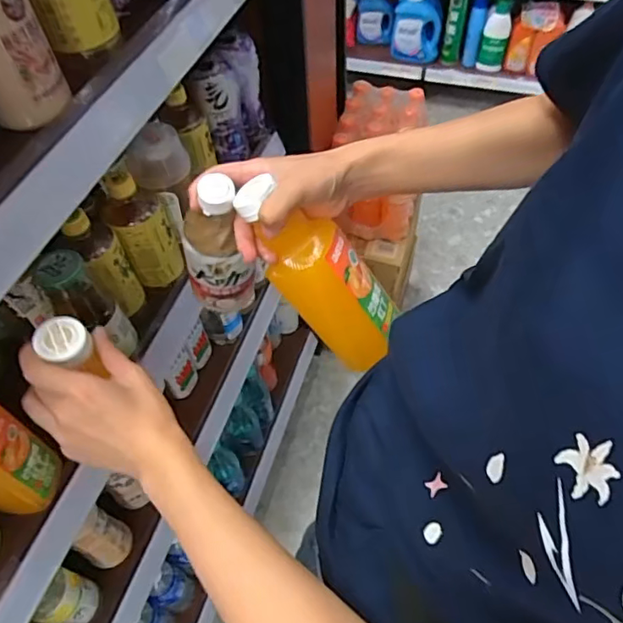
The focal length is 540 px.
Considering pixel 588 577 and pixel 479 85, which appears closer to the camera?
pixel 588 577

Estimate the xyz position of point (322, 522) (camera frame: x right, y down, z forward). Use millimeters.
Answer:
(8, 153, 392)

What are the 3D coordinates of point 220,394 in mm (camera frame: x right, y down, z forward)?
(-175, 160, 1036)

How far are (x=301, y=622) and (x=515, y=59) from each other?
2507mm

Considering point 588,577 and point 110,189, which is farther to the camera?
point 110,189

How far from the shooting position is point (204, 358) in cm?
102.9

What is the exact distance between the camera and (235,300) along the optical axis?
0.564 m

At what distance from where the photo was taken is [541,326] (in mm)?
229

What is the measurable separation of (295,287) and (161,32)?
0.988 feet

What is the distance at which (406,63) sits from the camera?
7.900 ft

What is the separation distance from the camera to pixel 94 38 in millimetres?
485

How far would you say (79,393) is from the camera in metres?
0.382

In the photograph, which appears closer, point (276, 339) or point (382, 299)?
point (382, 299)

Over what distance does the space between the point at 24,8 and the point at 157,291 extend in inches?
15.24

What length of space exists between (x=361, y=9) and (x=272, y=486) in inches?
79.57

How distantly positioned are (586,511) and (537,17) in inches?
97.01

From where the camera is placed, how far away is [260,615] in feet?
1.023

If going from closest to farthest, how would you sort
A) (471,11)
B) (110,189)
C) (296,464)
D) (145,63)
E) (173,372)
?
(145,63), (110,189), (173,372), (296,464), (471,11)

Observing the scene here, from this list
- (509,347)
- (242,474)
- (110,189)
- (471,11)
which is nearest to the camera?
(509,347)

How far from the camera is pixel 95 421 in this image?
1.266 ft

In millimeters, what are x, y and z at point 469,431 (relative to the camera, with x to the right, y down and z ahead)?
(78, 60, 268)

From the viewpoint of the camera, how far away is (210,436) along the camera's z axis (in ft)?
3.339

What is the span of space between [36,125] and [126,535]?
2.002ft
